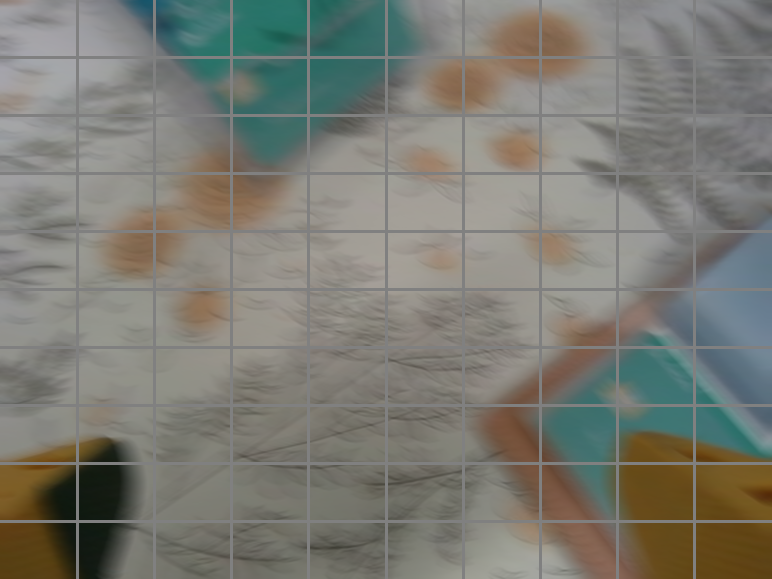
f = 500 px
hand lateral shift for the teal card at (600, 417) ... 7 centimetres right.
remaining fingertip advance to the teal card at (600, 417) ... 5 centimetres.
